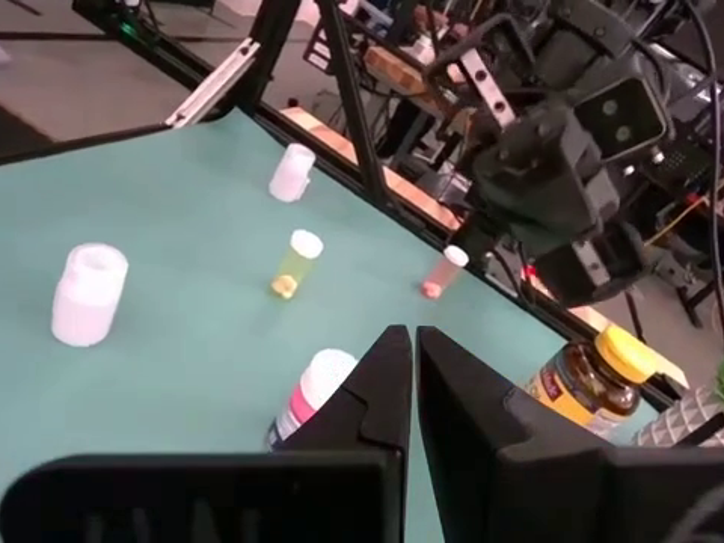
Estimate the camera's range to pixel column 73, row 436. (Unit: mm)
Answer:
268 mm.
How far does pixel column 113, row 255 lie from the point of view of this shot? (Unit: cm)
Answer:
29.8 cm.
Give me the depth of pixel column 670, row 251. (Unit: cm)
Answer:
369.2 cm.
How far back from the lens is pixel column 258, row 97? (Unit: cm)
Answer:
65.6 cm.
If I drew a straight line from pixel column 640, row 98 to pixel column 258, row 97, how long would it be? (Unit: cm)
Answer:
50.3 cm.
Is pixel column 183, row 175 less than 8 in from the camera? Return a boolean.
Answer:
False
